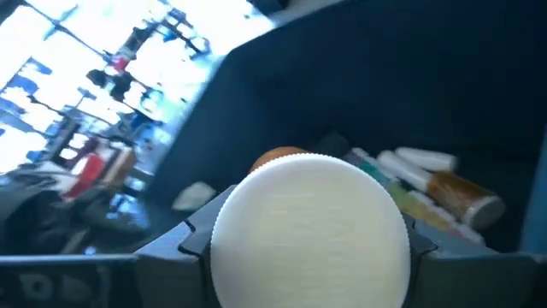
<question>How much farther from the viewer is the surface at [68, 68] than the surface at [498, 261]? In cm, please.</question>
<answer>352.6</answer>
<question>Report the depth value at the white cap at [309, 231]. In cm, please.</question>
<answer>6.3</answer>
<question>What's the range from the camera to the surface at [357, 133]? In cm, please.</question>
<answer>44.8</answer>
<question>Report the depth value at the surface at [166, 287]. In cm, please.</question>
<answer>3.9</answer>
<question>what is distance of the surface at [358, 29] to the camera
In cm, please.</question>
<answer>29.9</answer>
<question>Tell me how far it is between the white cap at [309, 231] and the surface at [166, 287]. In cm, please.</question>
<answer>3.4</answer>
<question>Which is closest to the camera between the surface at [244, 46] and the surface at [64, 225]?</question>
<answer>surface at [64, 225]</answer>
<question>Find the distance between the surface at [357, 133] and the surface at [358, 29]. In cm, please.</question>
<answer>18.6</answer>
